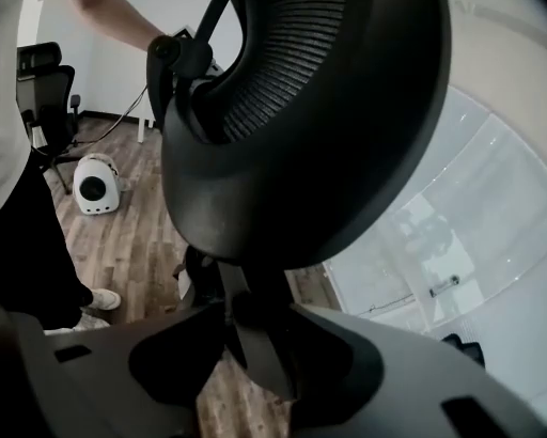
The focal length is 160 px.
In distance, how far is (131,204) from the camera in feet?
3.429

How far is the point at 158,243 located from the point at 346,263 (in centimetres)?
179.9

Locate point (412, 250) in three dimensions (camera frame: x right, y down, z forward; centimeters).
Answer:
(121.9, 25.9, 115.8)

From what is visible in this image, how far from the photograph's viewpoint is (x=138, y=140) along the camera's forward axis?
1.488 meters

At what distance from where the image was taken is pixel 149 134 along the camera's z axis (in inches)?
67.35

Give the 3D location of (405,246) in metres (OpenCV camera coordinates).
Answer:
(1.183, 0.229, 1.219)

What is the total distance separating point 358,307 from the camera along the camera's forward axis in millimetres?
1425

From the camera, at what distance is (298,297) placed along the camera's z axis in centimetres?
138.5

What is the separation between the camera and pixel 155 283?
2.740 ft

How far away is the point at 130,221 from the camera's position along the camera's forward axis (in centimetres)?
96.5

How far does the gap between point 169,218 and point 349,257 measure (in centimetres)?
180.5

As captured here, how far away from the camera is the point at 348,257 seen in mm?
1656

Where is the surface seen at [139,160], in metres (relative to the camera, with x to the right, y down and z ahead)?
(-1.409, -0.640, 1.355)

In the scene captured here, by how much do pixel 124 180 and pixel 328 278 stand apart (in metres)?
2.363

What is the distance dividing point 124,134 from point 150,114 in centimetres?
41.3

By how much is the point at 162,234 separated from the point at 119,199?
0.454 metres

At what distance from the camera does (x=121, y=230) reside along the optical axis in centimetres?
88.3

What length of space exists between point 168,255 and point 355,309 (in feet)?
5.887
